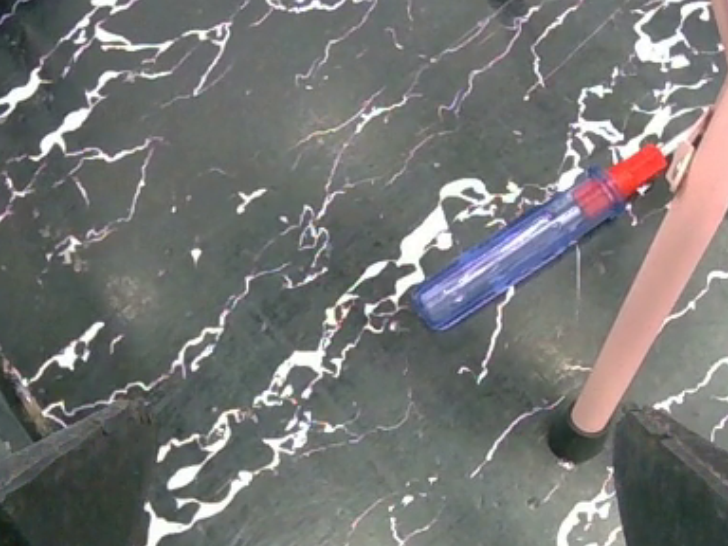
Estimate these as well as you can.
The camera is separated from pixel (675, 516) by 109 millimetres.
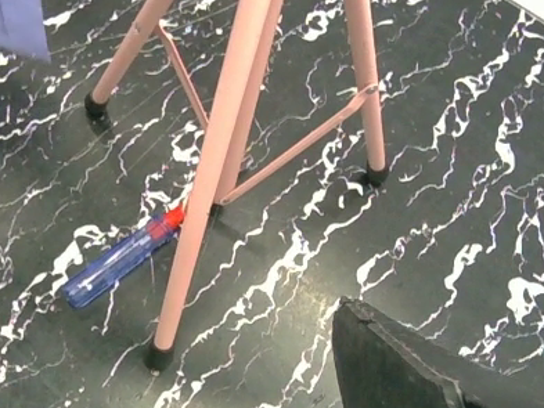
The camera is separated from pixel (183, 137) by 528 millimetres.
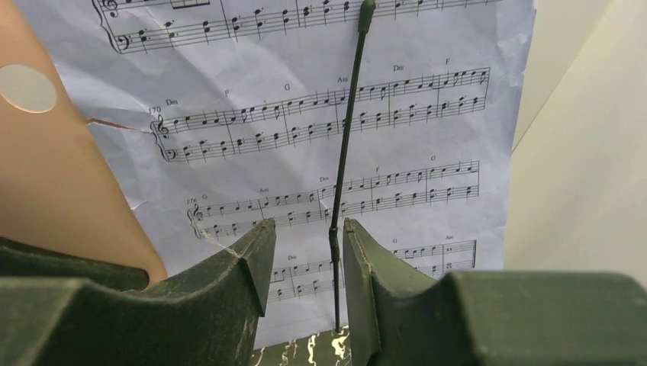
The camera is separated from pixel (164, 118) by 159 millimetres.
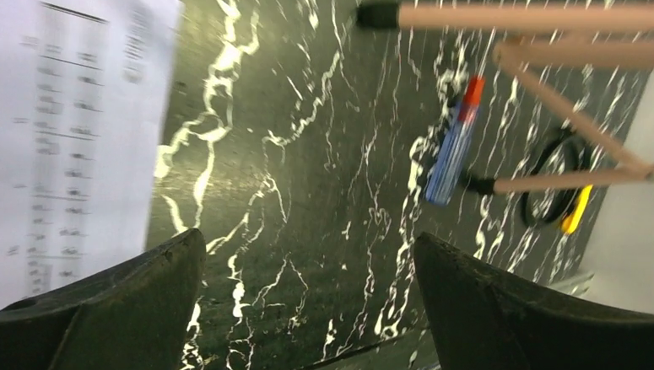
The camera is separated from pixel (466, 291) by 98 millimetres.
